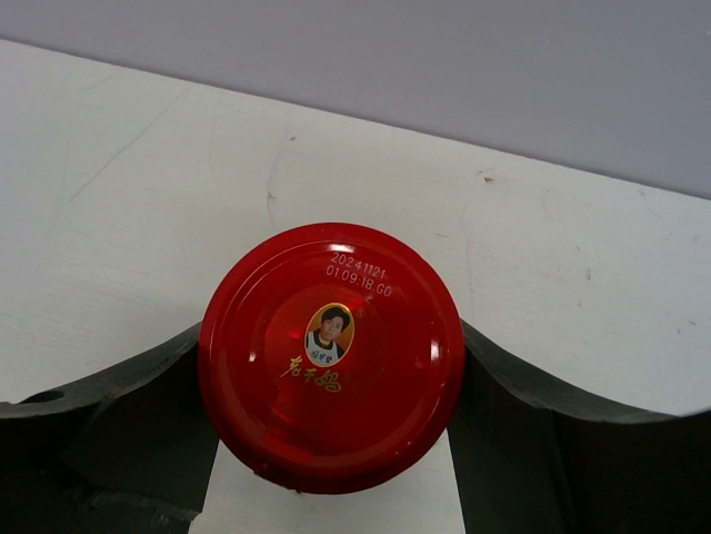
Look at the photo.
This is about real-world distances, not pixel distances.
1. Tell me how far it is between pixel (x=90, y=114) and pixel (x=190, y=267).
Roughly 12.5 cm.
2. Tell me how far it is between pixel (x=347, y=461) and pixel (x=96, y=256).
Roughly 21.5 cm.
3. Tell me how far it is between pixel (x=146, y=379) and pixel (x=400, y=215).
Roughly 19.2 cm.
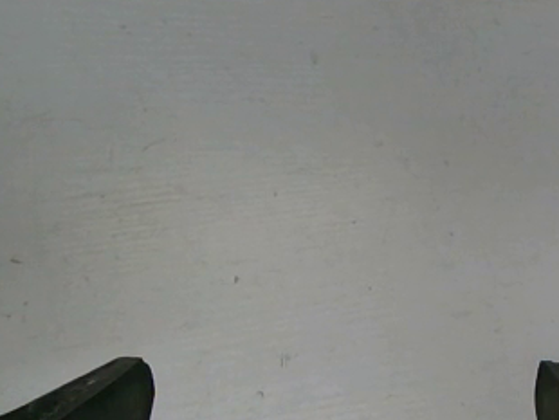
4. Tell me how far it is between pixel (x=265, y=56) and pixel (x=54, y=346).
Roughly 16.8 cm.
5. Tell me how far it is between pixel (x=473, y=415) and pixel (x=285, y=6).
Roughly 23.3 cm.
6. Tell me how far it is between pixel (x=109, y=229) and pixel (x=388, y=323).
Roughly 14.3 cm.
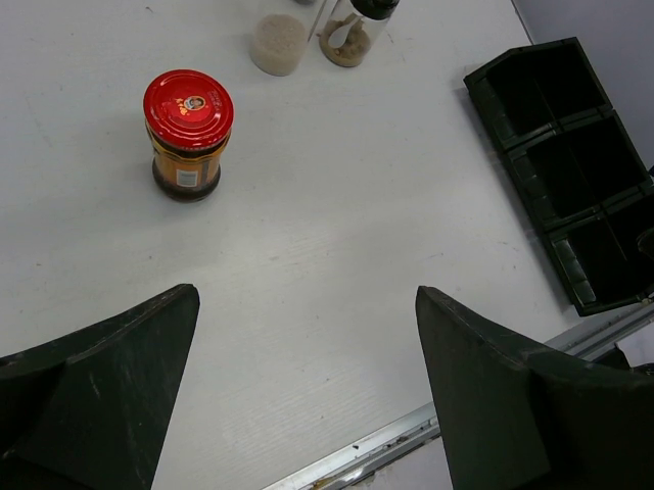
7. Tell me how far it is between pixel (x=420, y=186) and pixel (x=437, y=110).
Roughly 12.6 cm.
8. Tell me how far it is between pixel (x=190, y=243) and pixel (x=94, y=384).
Roughly 34.0 cm.
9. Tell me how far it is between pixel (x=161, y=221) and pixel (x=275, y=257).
Roughly 12.2 cm.
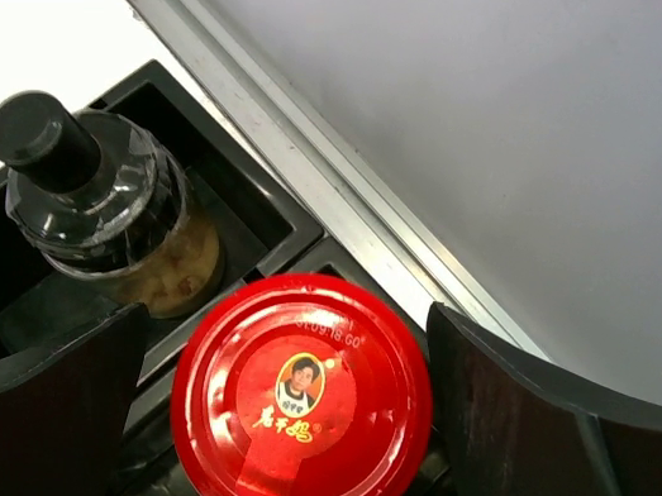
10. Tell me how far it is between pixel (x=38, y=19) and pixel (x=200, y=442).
Roughly 35.2 cm.
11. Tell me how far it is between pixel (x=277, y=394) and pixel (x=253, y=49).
Roughly 30.6 cm.
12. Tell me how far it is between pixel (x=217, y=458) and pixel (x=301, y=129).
Roughly 24.9 cm.
